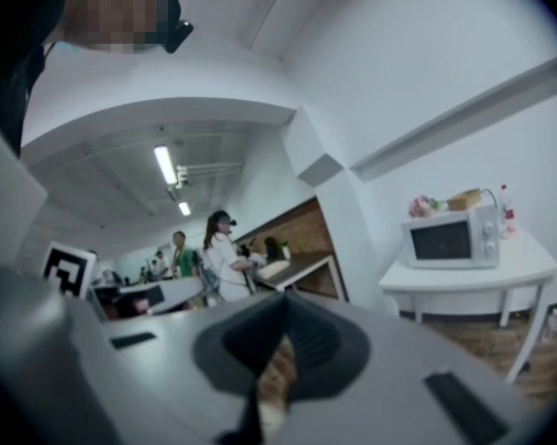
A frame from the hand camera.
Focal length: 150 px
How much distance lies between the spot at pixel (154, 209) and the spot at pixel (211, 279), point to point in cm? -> 532.8
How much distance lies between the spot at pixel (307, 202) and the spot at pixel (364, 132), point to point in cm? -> 106.7
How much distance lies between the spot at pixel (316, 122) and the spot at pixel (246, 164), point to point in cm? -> 212.6
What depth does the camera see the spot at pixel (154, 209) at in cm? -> 446.9
